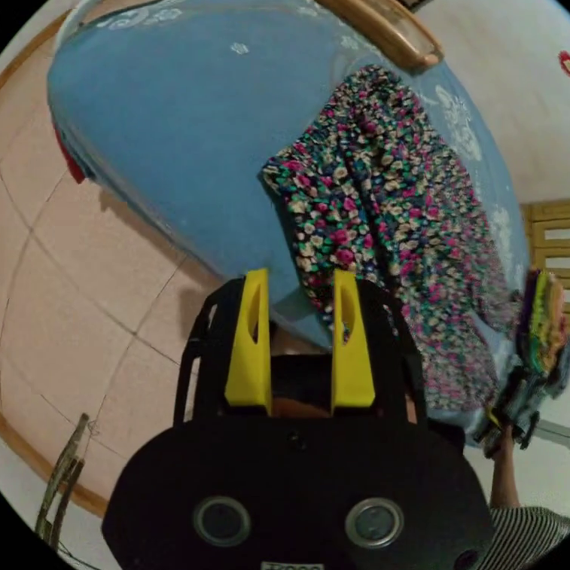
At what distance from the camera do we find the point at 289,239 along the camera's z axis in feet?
0.767

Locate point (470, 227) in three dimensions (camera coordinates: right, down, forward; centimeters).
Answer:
(42.5, -13.0, 35.6)

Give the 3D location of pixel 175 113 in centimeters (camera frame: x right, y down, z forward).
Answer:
(-13.1, -19.6, 17.7)

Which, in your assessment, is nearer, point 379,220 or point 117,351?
point 379,220

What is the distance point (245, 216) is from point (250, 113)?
0.134m

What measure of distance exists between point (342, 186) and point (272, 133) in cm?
10.6

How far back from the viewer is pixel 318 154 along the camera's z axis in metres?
0.219

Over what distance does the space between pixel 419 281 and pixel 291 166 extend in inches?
9.75

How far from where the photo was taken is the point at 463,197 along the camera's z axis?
0.339m

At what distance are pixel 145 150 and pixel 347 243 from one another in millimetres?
249

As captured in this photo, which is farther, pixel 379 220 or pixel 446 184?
pixel 446 184

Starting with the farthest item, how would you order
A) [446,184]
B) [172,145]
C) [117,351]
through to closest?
[117,351], [446,184], [172,145]

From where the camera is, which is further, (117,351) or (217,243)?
(117,351)

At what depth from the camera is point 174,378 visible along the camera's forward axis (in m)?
0.790

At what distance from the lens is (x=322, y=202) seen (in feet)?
0.656

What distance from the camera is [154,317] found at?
74.7 cm

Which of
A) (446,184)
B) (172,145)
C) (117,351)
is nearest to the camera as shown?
(172,145)

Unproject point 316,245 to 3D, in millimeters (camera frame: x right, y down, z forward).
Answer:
(33, -42, 217)

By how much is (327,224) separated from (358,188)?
0.082m

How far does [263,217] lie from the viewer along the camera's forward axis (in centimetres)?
22.3

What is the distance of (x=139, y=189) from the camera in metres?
0.189

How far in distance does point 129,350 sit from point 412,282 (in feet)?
3.218

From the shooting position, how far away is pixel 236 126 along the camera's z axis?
201 millimetres
